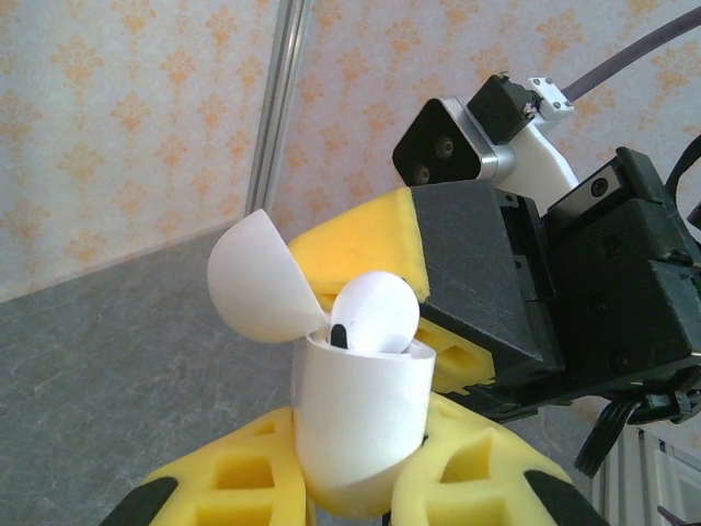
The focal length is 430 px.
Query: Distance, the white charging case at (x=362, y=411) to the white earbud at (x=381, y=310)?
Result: That's roughly 1.7 cm.
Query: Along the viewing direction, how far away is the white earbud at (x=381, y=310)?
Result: Depth: 7.0 cm.
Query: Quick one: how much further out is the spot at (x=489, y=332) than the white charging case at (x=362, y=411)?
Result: That's about 4.0 cm.
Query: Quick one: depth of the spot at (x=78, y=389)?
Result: I'd estimate 45.6 cm.
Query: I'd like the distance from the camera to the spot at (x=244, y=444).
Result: 7.0 cm, roughly.
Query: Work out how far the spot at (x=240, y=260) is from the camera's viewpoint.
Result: Roughly 6.9 cm from the viewpoint.
